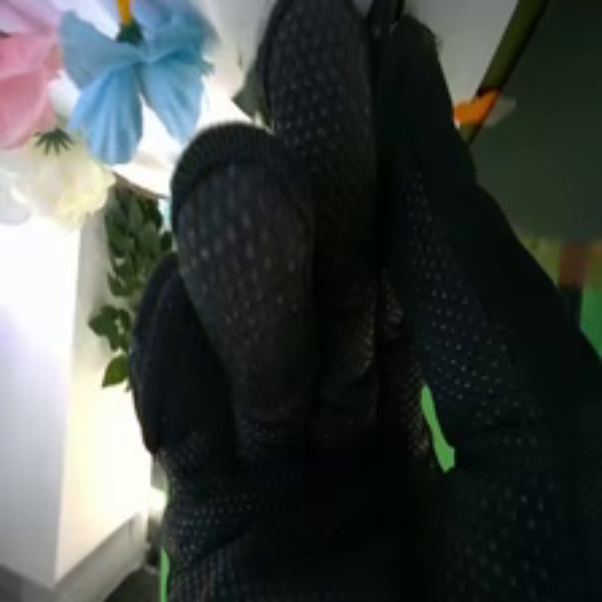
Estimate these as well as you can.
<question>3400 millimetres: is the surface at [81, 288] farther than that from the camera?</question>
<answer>No.</answer>
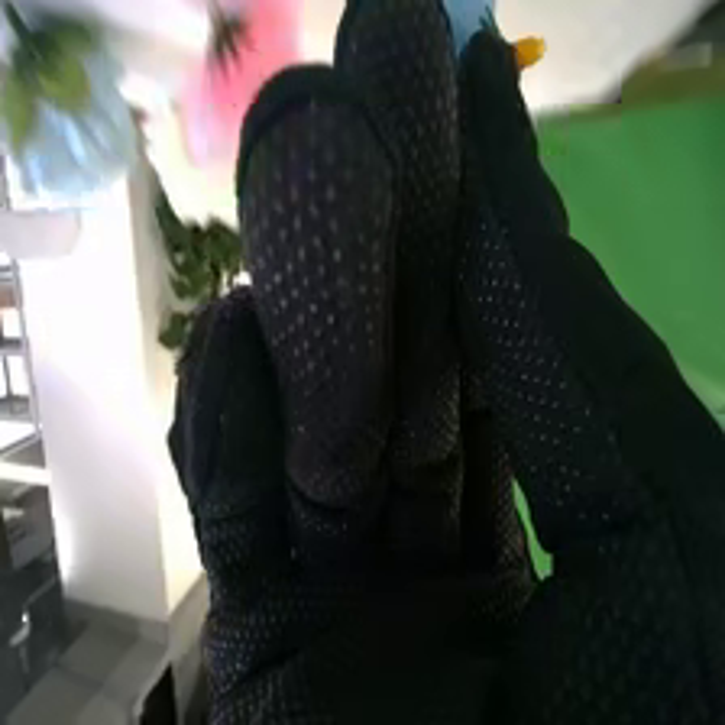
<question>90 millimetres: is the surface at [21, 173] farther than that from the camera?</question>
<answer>Yes.</answer>
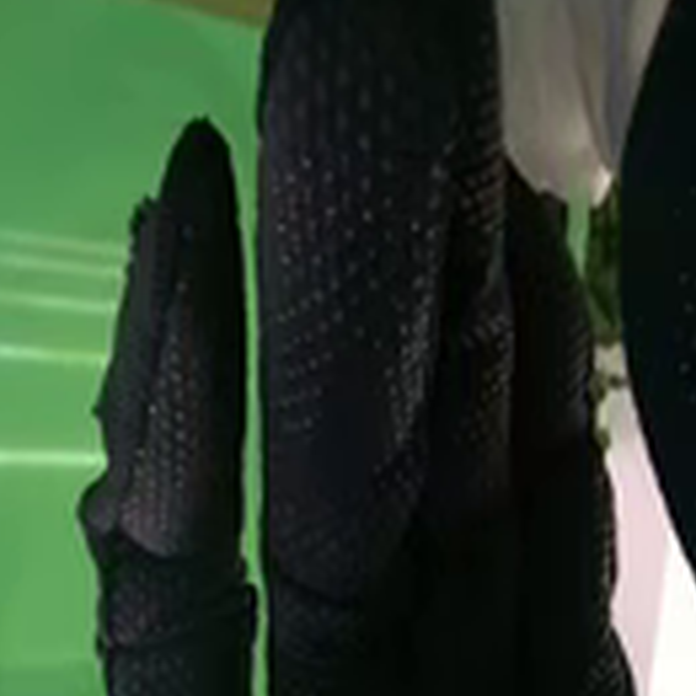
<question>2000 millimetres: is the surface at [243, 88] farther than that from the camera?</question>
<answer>No.</answer>
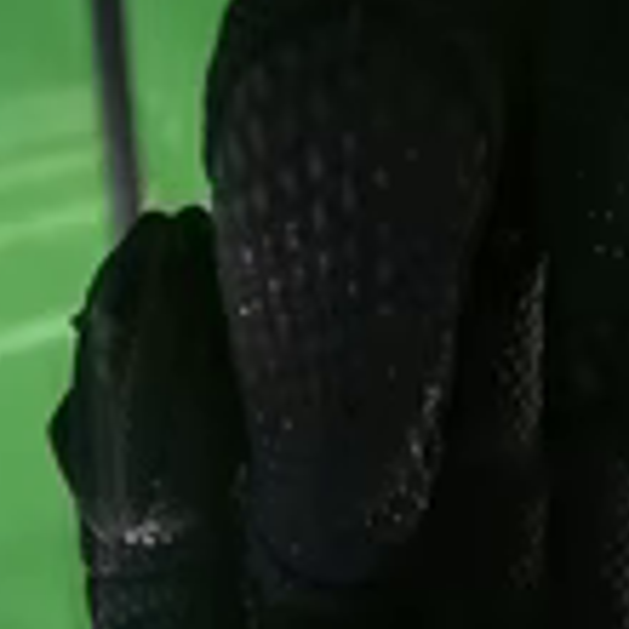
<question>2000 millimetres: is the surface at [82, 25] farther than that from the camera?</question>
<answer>No.</answer>
